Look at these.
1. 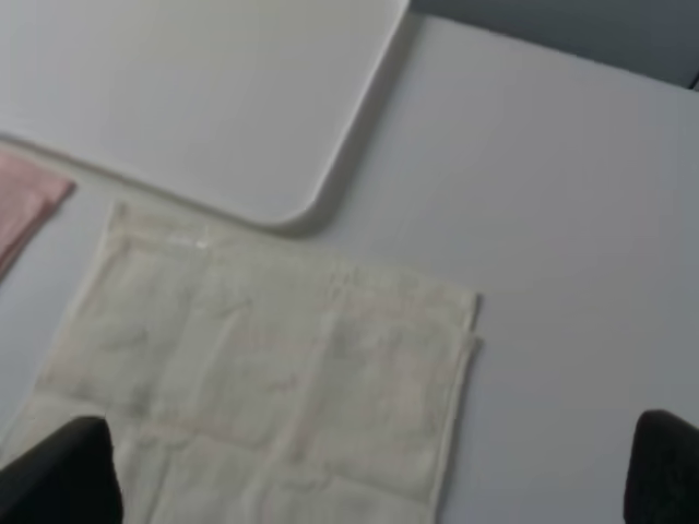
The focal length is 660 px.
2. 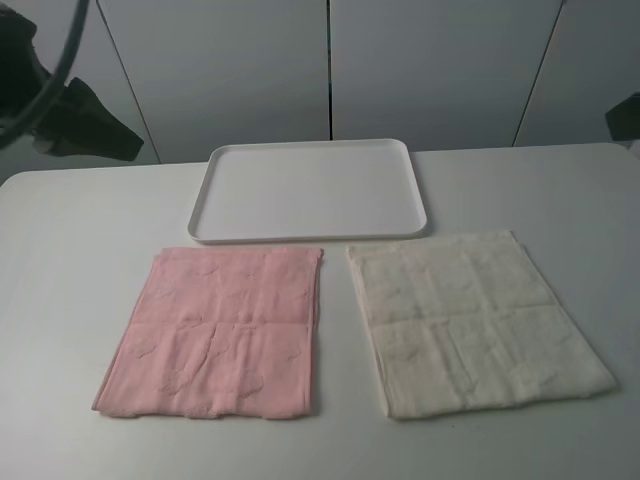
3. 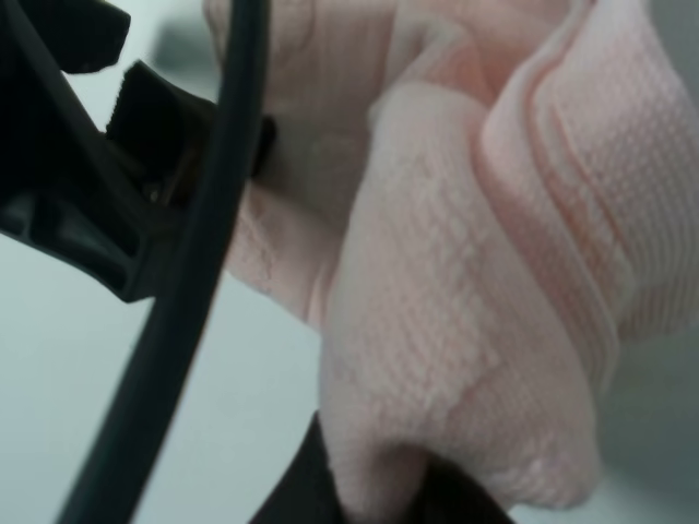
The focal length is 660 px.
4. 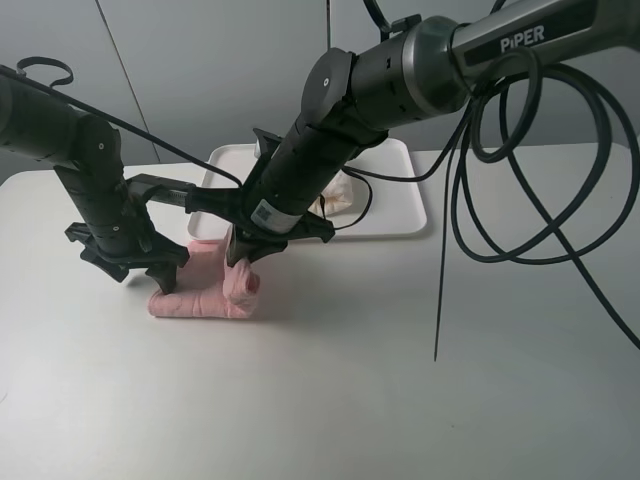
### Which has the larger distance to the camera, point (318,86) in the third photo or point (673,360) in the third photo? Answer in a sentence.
My answer is point (318,86) in the third photo.

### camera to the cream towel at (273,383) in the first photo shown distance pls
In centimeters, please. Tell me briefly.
Close to 41.0 cm.

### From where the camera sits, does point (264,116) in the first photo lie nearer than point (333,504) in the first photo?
no

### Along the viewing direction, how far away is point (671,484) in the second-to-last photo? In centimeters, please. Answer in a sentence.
Point (671,484) in the second-to-last photo sits about 17.8 cm away.

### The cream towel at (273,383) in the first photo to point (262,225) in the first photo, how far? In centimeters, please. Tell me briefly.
roughly 10.8 cm

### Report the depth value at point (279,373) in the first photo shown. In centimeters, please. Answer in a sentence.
The camera is 41.2 cm from point (279,373) in the first photo shown.

